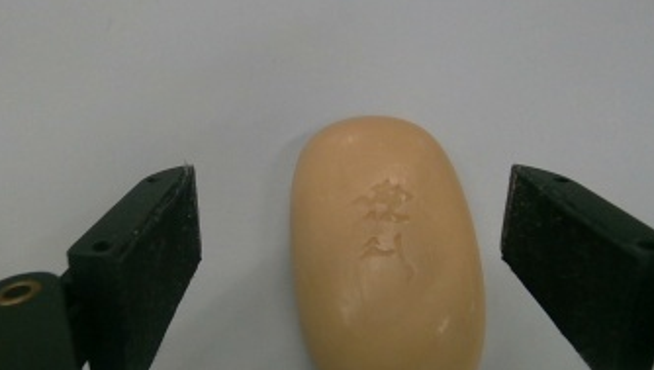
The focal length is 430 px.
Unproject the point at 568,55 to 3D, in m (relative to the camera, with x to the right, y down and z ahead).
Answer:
(0.107, -0.057, 0.190)

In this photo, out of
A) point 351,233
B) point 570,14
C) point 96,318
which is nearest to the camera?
point 96,318

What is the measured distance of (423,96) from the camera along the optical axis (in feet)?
0.58

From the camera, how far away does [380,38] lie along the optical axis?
0.626ft

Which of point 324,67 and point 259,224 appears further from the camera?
point 324,67

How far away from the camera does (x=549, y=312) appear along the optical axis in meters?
0.09

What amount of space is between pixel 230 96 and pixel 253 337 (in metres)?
0.10

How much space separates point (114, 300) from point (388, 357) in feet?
0.25

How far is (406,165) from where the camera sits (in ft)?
0.45

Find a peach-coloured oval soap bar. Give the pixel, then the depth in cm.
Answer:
[386, 255], 12.3 cm

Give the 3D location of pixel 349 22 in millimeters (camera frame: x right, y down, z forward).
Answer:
(10, -75, 194)

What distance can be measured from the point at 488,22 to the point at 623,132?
7.3 cm

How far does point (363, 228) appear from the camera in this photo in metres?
0.13

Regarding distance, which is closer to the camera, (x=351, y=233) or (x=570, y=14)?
(x=351, y=233)

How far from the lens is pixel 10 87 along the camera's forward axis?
174 mm

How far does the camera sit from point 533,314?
0.14 meters

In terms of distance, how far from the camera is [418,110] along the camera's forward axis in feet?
0.57

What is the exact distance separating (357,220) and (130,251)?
0.240 feet
